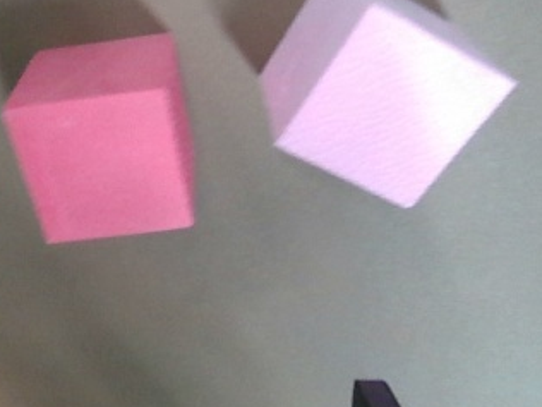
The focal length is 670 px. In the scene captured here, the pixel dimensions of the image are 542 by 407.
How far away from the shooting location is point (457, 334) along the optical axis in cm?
38.9

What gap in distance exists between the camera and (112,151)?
0.241 meters

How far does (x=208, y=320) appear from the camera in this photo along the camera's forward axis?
37.0 centimetres

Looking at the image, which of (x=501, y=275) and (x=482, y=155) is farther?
(x=501, y=275)

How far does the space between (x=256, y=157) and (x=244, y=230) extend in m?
0.043

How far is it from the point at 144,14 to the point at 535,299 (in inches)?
10.17

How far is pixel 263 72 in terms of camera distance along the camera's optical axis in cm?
28.9

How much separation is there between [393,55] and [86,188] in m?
0.121

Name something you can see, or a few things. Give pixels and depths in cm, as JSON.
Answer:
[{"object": "red foam cube", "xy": [102, 139], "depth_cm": 23.7}, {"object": "light pink foam cube", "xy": [388, 83], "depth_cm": 22.9}]

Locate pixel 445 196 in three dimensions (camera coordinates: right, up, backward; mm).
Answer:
(84, 4, -336)

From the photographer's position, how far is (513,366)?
40.8 centimetres

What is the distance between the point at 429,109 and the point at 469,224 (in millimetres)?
127

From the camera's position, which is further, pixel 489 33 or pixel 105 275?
pixel 105 275

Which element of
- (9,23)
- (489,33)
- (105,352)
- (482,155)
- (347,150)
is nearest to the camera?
(347,150)

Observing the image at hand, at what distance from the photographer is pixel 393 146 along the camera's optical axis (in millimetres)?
243

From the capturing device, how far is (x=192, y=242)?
1.114ft

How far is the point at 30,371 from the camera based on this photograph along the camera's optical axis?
382 mm

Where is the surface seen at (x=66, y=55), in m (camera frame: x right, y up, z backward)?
(-0.086, 0.062, -0.268)
